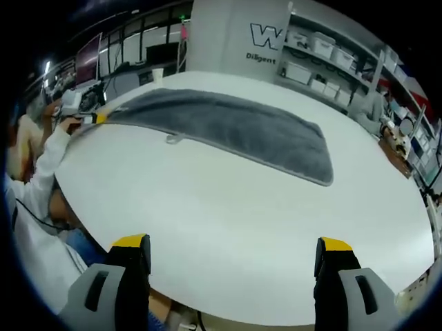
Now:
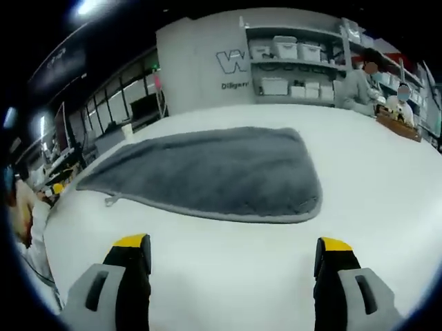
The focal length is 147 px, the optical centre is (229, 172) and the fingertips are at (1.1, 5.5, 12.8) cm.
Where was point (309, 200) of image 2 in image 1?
[326, 175]
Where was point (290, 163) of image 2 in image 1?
[317, 150]
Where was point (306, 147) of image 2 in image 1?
[326, 143]
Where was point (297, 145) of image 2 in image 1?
[320, 140]
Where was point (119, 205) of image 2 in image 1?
[184, 144]
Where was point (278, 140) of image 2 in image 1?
[308, 131]
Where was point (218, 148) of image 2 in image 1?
[266, 120]
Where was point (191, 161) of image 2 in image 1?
[245, 123]
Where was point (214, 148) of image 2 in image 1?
[262, 119]
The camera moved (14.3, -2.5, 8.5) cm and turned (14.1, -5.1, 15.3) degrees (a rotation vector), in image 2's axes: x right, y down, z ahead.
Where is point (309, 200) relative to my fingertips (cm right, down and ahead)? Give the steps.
Same point in image 1: (326, 175)
Lens distortion: too large to triangulate
Estimated depth ≈ 16.9 cm
Right of the camera ≈ 10.5 cm
Down from the camera ≈ 3.7 cm
Offset = (right, down, depth) - fingertips = (10.5, 3.7, 16.9) - (1.1, 5.5, 12.8) = (9.4, -1.8, 4.1) cm
Is that point where the fingertips would close? no
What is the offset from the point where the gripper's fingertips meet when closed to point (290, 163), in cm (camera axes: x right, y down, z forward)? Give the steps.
Same point in image 1: (317, 150)
Lens distortion: too large to triangulate
Estimated depth ≈ 24.6 cm
Right of the camera ≈ 11.0 cm
Down from the camera ≈ -1.6 cm
Offset = (right, down, depth) - fingertips = (11.0, -1.6, 24.6) - (1.1, 5.5, 12.8) = (9.9, -7.1, 11.8) cm
Is that point where the fingertips would close? no
